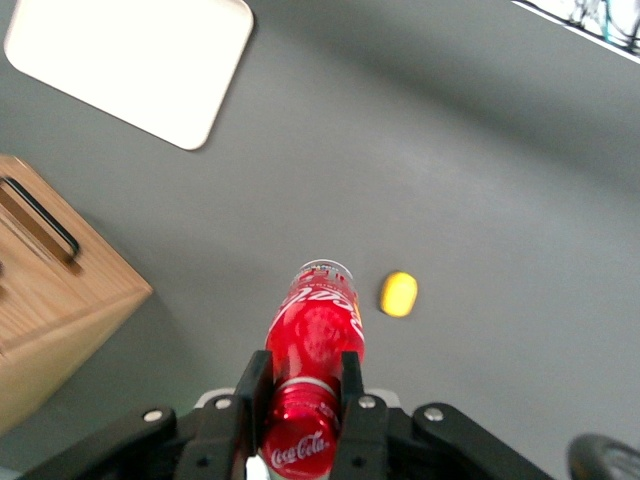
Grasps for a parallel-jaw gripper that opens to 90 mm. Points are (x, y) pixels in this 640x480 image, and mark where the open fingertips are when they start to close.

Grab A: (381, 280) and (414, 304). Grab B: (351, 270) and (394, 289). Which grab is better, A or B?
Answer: A

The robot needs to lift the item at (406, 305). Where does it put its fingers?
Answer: [[377, 285], [416, 297]]

